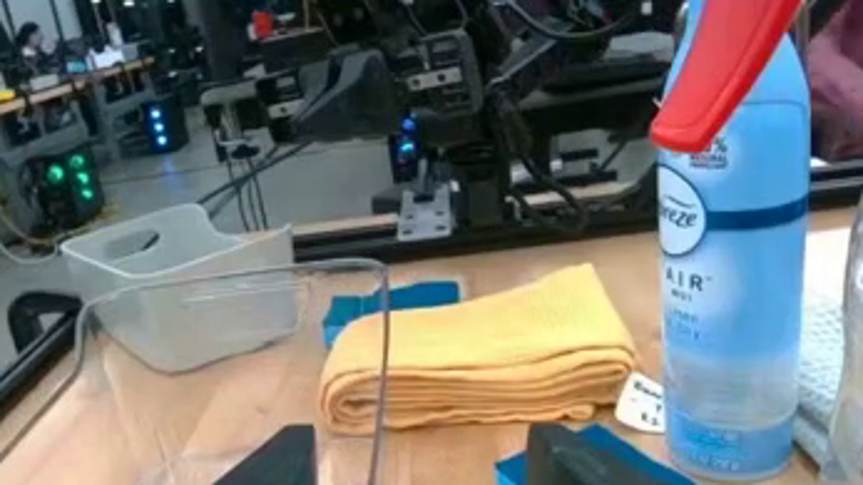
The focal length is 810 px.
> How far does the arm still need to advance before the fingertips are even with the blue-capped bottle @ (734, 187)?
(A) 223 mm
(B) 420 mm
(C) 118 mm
(A) 223 mm
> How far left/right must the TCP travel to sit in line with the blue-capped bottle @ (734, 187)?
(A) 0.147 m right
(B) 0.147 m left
(A) 0.147 m right
